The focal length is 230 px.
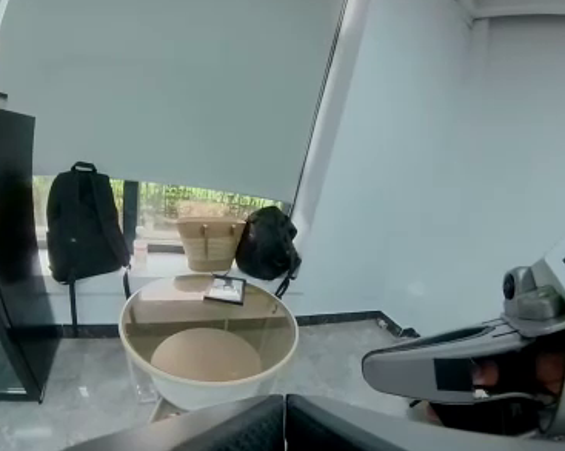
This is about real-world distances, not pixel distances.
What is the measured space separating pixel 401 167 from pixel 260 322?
1371 mm

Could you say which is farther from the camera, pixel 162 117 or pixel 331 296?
pixel 331 296

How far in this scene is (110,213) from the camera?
39.92 inches

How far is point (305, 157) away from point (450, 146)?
1.225m

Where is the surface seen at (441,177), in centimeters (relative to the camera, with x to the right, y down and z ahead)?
(127.3, -44.0, 172.7)

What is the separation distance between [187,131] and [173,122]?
85 millimetres

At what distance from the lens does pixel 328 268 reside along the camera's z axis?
5.006ft

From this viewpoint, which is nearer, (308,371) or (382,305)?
(308,371)

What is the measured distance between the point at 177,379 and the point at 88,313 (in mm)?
895

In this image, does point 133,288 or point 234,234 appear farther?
point 234,234

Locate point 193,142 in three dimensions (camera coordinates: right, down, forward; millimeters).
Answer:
(-465, -452, 1212)

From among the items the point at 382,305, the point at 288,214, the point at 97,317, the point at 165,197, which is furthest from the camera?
the point at 382,305

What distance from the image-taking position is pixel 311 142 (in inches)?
58.57

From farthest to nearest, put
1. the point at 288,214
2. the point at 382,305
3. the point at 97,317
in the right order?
the point at 382,305
the point at 288,214
the point at 97,317

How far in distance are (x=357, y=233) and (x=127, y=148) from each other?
56.41 inches

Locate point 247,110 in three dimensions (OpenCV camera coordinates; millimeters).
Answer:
(-192, -645, 1282)

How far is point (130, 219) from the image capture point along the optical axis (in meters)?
1.183

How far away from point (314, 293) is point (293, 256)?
0.410 m

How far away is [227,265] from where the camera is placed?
1295mm

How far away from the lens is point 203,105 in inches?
46.61

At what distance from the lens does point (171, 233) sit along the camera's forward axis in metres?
1.404

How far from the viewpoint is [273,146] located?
1400 mm

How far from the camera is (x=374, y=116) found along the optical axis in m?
1.338
